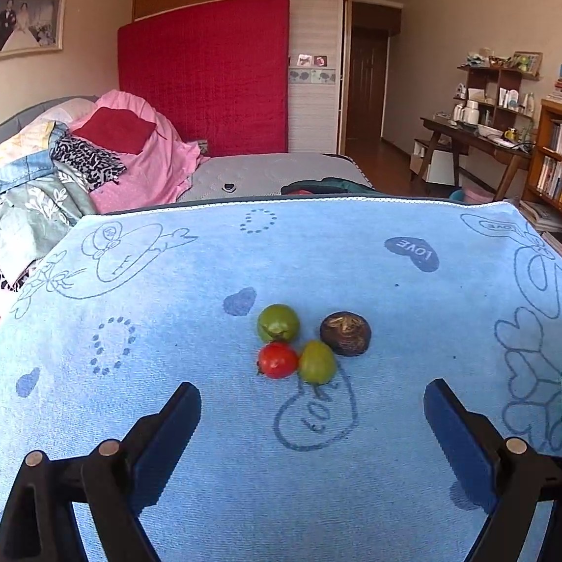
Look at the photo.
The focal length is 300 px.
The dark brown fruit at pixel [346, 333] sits 23.3 cm from the camera.
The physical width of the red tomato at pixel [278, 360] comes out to 2.9 cm.
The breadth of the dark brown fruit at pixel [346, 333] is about 4.1 cm.
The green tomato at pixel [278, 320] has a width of 3.3 cm.
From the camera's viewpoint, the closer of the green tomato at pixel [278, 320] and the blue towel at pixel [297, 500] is the blue towel.
